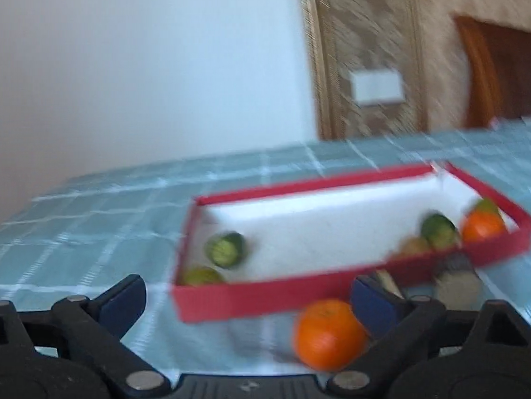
Query: Before I do anything, I need to know how wide the green fruit at column 225, row 249 is. Roughly is fine.
Result: 4 cm
Query: Based on this photo, what's the distance between the orange at column 479, row 225 and the red box at column 309, row 208? Roughly is fine.
Result: 20 cm
Query: Distance of the green fruit at column 225, row 249 from the lens? Roughly is fine.
Result: 30 cm
